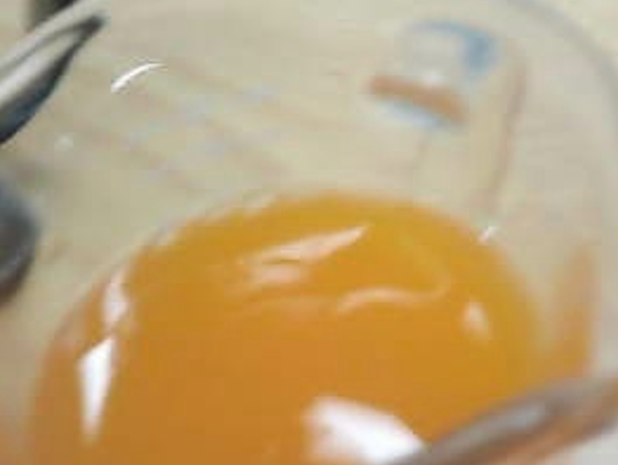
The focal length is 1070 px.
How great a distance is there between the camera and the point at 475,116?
0.175 metres

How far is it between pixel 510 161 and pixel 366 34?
4.3cm

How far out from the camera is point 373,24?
0.645ft

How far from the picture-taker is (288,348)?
0.094m

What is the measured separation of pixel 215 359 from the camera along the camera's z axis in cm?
9.4

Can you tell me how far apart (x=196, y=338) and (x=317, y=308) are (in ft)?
0.036

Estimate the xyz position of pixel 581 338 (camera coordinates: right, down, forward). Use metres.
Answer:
(0.036, 0.014, 0.143)

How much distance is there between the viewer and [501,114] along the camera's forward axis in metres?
0.175

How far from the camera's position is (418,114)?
6.99 inches

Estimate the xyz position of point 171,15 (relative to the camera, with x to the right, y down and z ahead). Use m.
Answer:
(-0.027, -0.042, 0.206)

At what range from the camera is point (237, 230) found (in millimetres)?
103

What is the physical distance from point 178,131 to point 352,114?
0.030 meters

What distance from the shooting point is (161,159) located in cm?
17.6

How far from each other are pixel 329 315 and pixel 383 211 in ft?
0.044

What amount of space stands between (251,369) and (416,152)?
0.085m

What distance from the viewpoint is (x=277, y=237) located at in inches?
4.06

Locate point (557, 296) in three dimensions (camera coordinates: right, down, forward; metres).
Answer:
(0.034, 0.009, 0.148)
